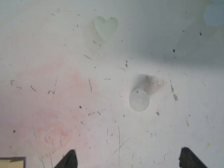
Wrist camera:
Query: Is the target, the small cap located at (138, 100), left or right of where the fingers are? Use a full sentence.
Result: To center on the small cap located at (138, 100), the arm must translate right.
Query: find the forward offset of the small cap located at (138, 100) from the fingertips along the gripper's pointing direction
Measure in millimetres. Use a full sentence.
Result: Along where the gripper points, the separation between its tips and the small cap located at (138, 100) is 100 millimetres.
